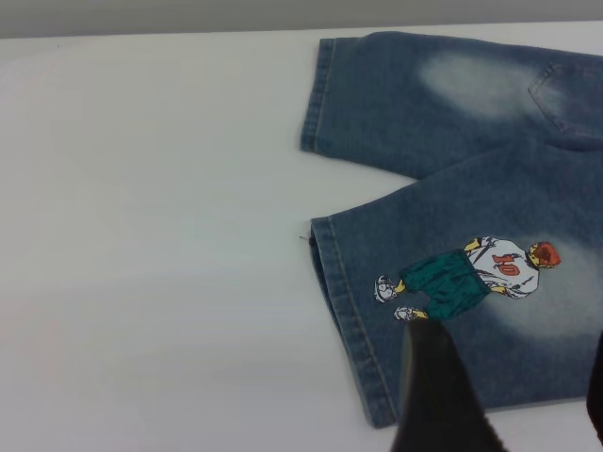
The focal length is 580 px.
Question: Work out how far the surface at [104, 437] is from the camera's viewpoint. [inches]
Answer: About 16.7 inches.

Question: Estimate, in the real 3D scene, the distance from the surface at [167, 156] to the surface at [104, 437]. [inches]
Answer: About 10.9 inches.

Question: If I drew a straight line from the surface at [51, 270] to the surface at [265, 37], how long would it be (inches)?
Answer: About 14.9 inches.

Question: distance camera the surface at [569, 188]
[inches]
Answer: About 21.9 inches.

